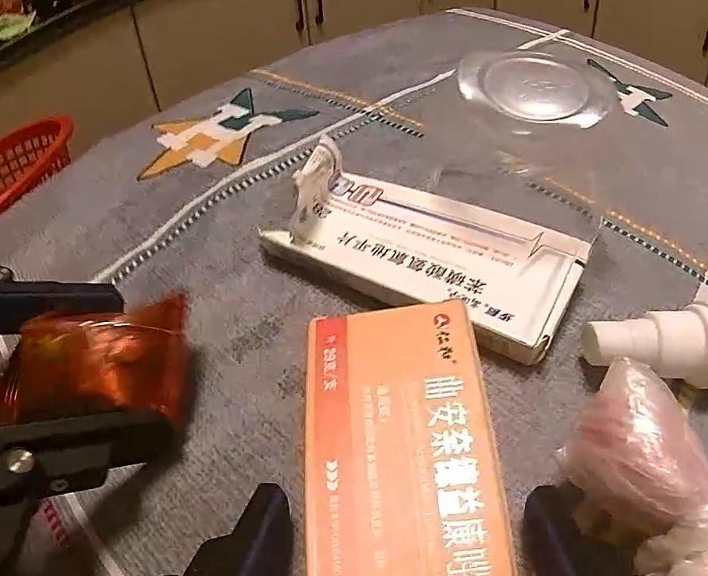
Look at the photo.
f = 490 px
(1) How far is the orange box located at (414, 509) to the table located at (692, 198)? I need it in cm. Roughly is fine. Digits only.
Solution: 22
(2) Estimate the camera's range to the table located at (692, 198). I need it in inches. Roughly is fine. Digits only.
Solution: 8
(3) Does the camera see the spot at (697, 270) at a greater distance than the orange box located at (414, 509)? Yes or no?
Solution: Yes
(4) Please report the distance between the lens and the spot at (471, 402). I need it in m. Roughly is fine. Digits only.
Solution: 0.11
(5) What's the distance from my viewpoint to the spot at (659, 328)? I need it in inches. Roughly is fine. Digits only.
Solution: 5
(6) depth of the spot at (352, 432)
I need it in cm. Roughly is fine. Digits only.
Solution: 11
